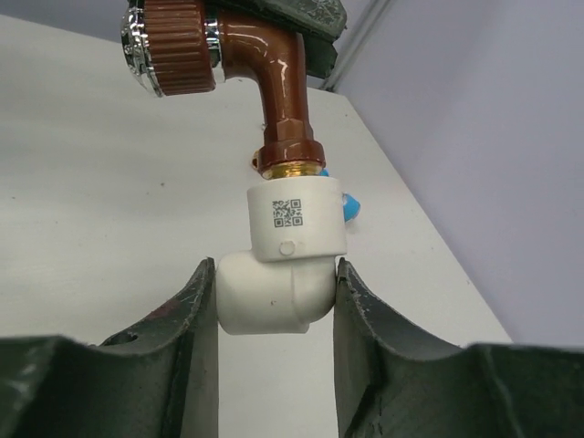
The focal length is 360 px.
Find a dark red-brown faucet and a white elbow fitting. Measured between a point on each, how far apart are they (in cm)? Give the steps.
Dark red-brown faucet: pixel (185, 46), depth ≈ 13.3 cm
White elbow fitting: pixel (276, 286), depth ≈ 12.7 cm
Gap in the image plane ≈ 9.5 cm
Depth gap = 13.3 - 12.7 = 0.6 cm
Distance = √(gap in the image plane² + depth gap²) = √(9.5² + 0.6²) = 9.5 cm
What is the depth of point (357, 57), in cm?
81.3
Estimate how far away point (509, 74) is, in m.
0.560
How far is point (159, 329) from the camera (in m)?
0.080
